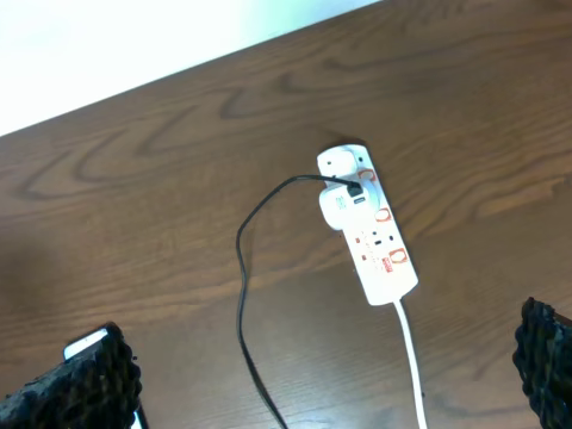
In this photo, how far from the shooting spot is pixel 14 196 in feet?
1.998

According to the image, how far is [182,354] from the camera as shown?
0.511m

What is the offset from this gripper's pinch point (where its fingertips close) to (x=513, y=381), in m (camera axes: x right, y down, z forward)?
(0.045, 0.004, -0.010)

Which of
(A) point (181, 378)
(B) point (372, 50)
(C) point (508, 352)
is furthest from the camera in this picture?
(B) point (372, 50)

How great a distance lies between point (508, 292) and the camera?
1.477ft

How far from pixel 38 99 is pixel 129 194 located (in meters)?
0.191

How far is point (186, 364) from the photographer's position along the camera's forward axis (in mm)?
508

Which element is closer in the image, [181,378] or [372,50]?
[181,378]

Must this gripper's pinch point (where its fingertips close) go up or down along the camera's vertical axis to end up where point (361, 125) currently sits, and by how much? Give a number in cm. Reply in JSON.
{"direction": "up", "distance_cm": 15.7}

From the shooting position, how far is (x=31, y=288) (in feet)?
1.874

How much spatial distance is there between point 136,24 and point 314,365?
482 mm

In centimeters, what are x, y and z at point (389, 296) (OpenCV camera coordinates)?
(12.3, 9.7, 45.2)

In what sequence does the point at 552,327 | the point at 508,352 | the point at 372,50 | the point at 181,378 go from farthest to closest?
the point at 372,50
the point at 181,378
the point at 508,352
the point at 552,327

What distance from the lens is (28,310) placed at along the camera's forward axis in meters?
0.565

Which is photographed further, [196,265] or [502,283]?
[196,265]

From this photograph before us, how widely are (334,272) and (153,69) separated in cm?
39.9

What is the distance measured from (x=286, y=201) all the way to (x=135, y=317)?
256 millimetres

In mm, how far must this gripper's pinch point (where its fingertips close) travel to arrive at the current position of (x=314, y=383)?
416

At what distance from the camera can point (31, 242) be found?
58.7 cm

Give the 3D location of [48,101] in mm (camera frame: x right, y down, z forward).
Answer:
(-349, -167, 591)

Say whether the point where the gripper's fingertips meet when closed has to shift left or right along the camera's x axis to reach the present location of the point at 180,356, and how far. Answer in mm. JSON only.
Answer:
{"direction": "left", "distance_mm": 142}

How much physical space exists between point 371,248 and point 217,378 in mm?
254

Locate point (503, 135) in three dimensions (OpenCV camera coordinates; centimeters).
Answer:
(28.8, -10.5, 49.0)

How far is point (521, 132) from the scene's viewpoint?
1.594 ft

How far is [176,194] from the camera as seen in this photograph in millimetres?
559

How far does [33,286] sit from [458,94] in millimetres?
653

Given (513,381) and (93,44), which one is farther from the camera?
(93,44)
